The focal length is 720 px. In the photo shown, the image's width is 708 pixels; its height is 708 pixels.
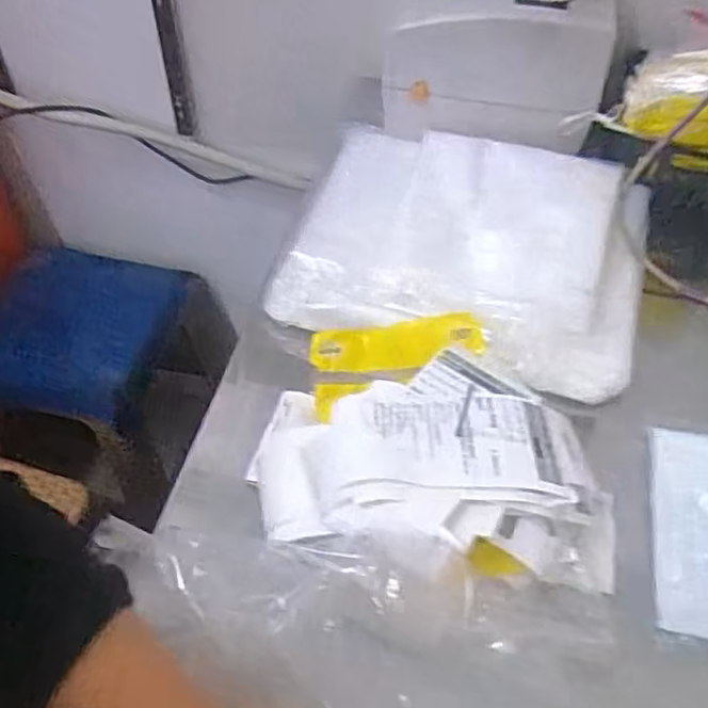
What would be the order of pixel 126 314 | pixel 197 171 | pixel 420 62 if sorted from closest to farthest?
pixel 420 62, pixel 197 171, pixel 126 314

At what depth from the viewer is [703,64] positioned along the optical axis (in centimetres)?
63.0

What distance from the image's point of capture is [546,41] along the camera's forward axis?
0.692m

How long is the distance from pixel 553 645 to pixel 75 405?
36.36 inches

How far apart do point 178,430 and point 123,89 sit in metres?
0.555

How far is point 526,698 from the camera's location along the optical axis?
1.425ft

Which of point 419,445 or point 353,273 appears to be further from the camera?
point 353,273

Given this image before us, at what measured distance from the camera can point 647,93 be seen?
2.174 ft

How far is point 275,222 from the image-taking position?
1.194 m

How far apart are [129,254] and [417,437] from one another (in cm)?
97.0

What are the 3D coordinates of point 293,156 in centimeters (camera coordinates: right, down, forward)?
(-9.3, -30.7, 111.3)

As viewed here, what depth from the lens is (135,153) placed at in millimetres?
1127

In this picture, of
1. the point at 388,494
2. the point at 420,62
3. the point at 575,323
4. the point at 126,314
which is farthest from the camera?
the point at 126,314

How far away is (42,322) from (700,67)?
1.039 m

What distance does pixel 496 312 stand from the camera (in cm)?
60.5

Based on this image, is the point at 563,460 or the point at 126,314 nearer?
the point at 563,460

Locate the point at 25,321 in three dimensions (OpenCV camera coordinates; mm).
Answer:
(-552, -55, 1206)

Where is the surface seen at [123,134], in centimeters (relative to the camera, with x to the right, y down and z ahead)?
(-34.9, -33.2, 108.7)

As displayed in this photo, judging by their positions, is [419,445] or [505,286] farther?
[505,286]

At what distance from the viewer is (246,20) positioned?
1.091 metres

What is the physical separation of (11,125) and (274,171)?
0.411 m

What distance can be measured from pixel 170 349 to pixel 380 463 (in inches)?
35.30

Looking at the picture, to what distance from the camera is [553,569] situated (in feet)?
1.527
